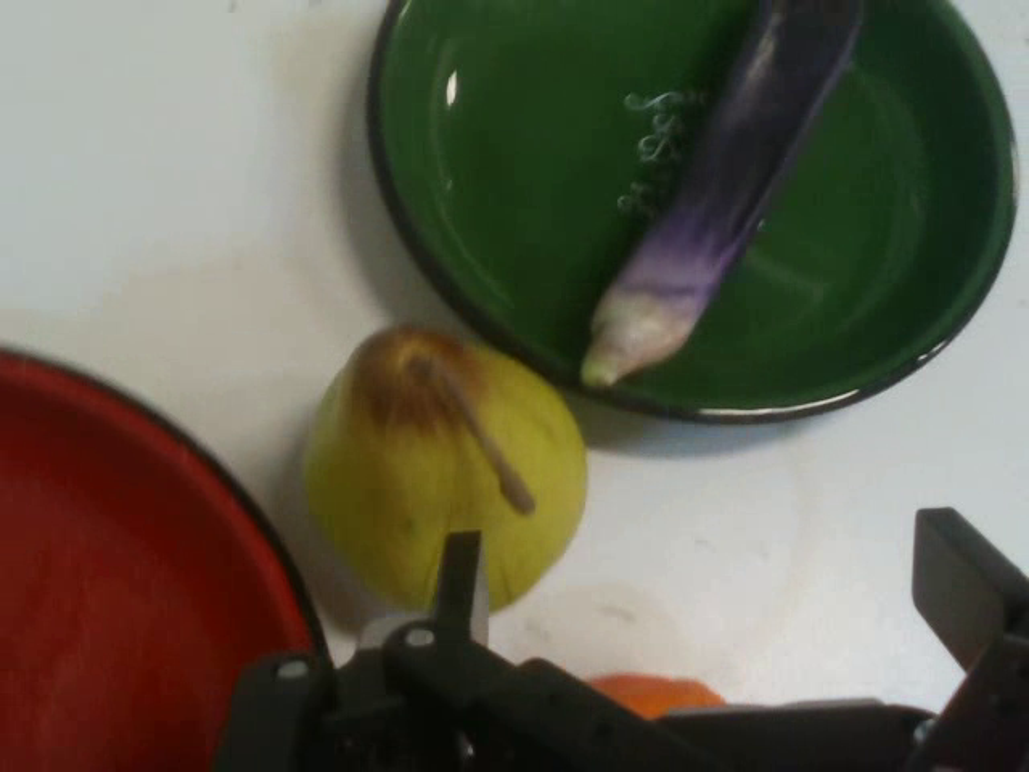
object width the yellow-green pear (inches)	2.9
camera-nearest of the red plate at column 114, row 610 and the green plate at column 483, row 193	red plate
farther one between the purple eggplant and the yellow-green pear	purple eggplant
